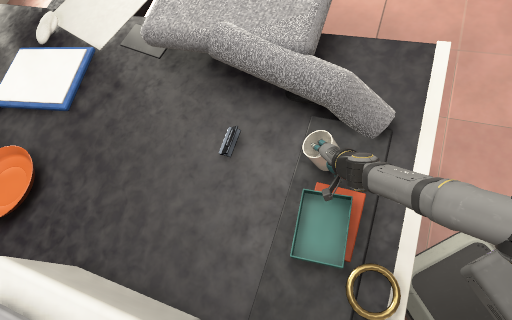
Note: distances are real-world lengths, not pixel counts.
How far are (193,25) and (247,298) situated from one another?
32.92 inches

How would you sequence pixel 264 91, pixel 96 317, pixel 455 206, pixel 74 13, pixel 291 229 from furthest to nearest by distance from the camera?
pixel 74 13, pixel 264 91, pixel 291 229, pixel 96 317, pixel 455 206

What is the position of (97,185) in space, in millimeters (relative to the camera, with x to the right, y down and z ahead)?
(-531, 85, 1106)

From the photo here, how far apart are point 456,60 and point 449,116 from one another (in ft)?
1.197

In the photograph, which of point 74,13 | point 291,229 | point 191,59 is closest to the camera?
point 291,229

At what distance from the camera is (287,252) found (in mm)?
865

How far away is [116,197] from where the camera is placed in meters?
1.071

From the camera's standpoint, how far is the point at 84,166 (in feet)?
3.773

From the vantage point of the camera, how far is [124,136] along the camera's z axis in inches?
45.77

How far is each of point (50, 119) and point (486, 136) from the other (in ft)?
6.503

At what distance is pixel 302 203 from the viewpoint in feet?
2.904

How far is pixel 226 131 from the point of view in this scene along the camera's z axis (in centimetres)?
107.6

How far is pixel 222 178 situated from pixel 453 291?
0.957 m

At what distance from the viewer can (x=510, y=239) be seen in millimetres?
371

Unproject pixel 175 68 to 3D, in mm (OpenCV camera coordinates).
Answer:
(-301, -342, 1235)

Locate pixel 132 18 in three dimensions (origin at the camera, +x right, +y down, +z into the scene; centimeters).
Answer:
(-52.5, -60.2, 140.4)

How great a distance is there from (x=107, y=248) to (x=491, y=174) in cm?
168.8

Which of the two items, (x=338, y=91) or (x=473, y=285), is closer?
(x=473, y=285)

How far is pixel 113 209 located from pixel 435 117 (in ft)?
3.313

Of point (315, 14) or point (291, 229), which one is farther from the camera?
point (315, 14)

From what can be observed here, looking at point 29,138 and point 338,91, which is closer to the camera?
point 338,91

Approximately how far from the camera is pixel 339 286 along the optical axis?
0.806m

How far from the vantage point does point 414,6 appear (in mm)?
2055
